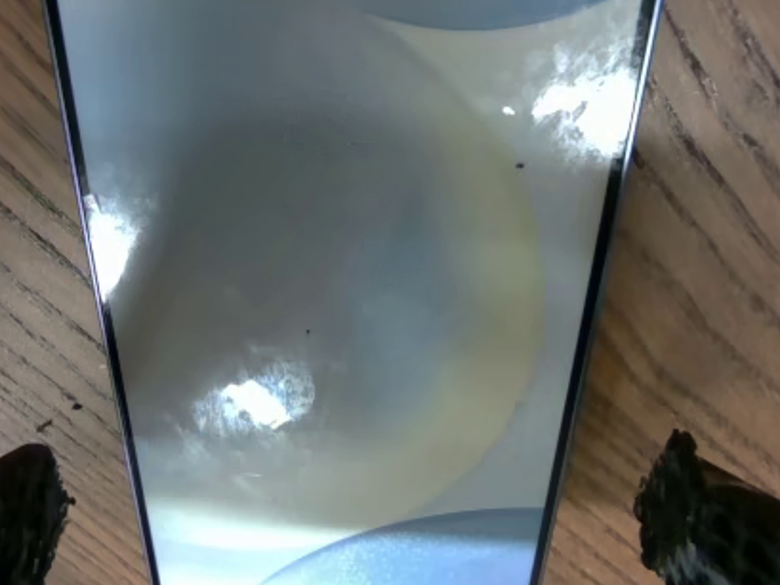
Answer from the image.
> how much further forward from the gripper tips to the phone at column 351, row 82
0.6 inches
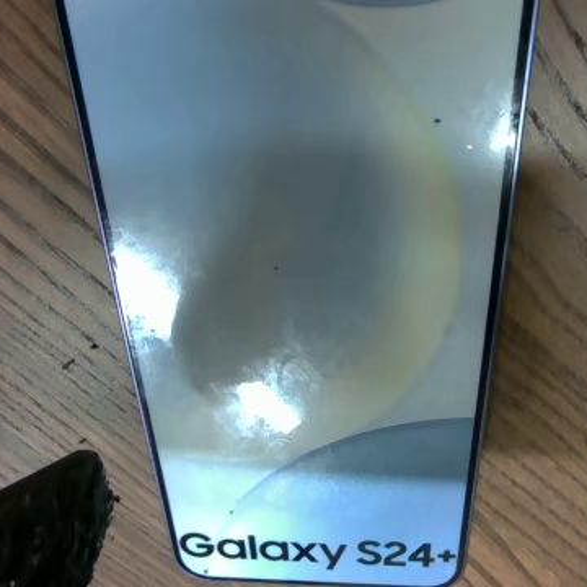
> how much further forward from the gripper tips to the phone
A. 1.6 inches
B. 0.8 inches
B.
